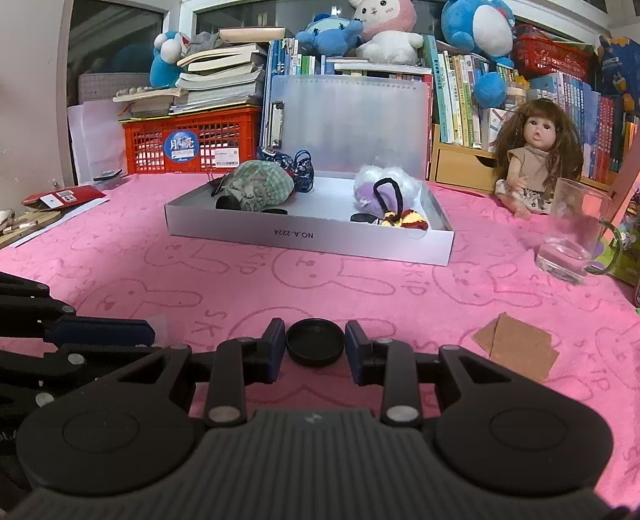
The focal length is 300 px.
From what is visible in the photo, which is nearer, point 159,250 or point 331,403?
point 331,403

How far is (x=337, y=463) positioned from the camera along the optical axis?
1.72 inches

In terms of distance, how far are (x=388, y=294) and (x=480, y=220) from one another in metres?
0.270

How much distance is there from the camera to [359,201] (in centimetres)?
36.5

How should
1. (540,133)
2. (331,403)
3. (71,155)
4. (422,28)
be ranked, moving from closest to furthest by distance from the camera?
(331,403) → (540,133) → (71,155) → (422,28)

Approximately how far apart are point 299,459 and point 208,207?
38.3 cm

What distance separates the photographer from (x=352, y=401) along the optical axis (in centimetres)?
14.3

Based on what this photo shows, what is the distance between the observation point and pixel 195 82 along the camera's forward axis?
1.798 feet

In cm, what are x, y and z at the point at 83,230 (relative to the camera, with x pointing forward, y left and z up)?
(32.8, 32.9, 4.0)

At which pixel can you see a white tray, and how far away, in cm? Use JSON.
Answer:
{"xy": [310, 238], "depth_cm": 28.3}

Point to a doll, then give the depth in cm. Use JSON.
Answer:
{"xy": [531, 160], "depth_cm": 44.4}

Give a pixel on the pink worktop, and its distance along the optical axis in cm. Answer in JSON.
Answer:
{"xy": [195, 287], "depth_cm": 22.7}

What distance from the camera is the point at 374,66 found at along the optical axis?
531 mm

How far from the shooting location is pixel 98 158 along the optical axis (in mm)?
568

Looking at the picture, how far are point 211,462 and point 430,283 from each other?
23.3cm

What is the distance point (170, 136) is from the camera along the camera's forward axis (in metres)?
0.626

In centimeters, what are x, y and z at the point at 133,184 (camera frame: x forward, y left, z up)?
(55.2, 40.1, 16.0)

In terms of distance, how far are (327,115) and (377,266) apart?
0.423 metres

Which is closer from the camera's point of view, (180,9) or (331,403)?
(331,403)

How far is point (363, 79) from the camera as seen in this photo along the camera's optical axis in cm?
53.0

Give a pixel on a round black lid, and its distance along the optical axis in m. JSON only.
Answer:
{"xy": [315, 341], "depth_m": 0.161}
